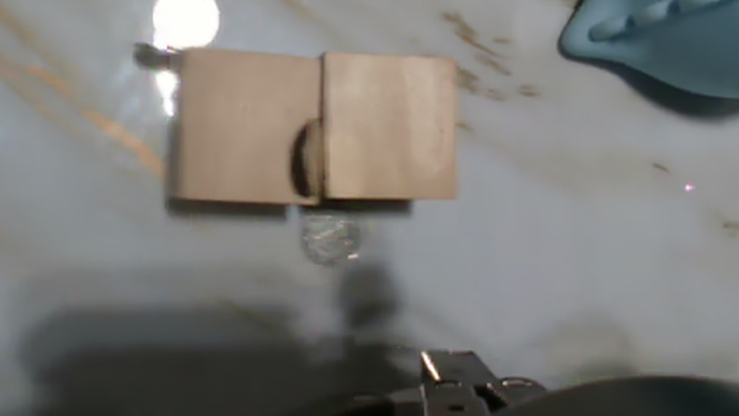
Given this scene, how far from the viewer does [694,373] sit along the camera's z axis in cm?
36.6

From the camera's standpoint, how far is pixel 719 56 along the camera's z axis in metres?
0.305

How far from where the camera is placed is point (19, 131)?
0.921 ft

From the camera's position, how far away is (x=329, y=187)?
0.266 metres

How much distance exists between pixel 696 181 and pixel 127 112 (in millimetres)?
250

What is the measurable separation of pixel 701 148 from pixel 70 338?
28.2 cm

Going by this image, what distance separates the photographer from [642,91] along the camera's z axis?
1.168ft

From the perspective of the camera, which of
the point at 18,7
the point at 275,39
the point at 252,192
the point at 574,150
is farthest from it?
the point at 574,150

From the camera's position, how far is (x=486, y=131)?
33.5cm

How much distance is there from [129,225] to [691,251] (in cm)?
24.6

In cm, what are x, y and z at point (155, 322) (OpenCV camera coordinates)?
(-8.2, 4.4, 29.6)

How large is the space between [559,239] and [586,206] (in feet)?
0.064

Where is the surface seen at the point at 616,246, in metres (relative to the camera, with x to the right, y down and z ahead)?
(0.108, 0.017, 0.354)

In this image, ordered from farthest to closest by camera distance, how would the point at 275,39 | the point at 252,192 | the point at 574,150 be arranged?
the point at 574,150 → the point at 275,39 → the point at 252,192

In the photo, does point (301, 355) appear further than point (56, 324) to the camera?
Yes

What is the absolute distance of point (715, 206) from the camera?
36.8 cm

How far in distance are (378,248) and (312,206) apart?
0.107 feet

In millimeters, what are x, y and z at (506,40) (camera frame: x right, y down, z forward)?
(58, -71, 337)

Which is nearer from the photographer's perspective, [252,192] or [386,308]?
[252,192]

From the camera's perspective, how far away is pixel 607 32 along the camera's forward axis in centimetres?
32.1

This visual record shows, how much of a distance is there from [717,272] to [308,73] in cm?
21.9

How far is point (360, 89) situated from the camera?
0.268 m

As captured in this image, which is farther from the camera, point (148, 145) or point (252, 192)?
point (148, 145)
